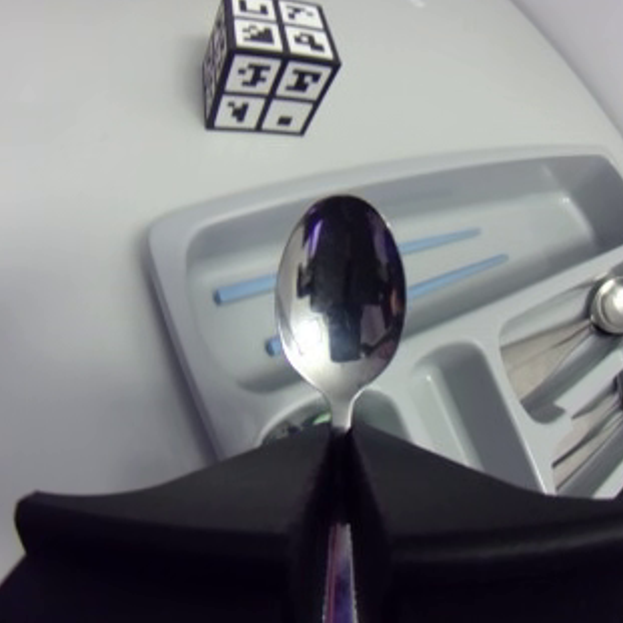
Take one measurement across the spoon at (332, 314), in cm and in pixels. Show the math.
Actual size ≈ 2.8 cm
Edge pixels: (277, 314), (403, 314)
Size in the image = 403 − 277 = 126 px
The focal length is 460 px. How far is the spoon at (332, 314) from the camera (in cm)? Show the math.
Distance from the camera = focal length × actual size ÷ size in the image = 460 × 2.8 ÷ 126 = 10.2 cm
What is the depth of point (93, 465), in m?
0.155
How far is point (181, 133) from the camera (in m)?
0.228
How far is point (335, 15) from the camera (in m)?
0.333
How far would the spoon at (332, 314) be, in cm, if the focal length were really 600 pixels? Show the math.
Distance from the camera = focal length × actual size ÷ size in the image = 600 × 2.8 ÷ 126 = 13.3 cm
